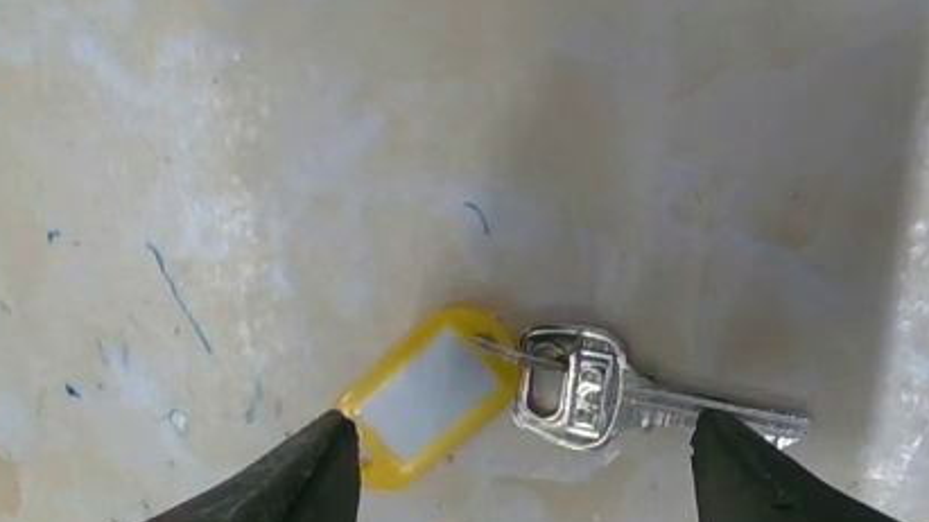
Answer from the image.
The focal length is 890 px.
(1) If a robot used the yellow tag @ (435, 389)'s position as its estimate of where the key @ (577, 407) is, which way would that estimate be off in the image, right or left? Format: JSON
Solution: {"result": "left"}
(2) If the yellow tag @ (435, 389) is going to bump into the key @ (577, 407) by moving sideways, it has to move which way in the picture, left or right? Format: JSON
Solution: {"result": "right"}
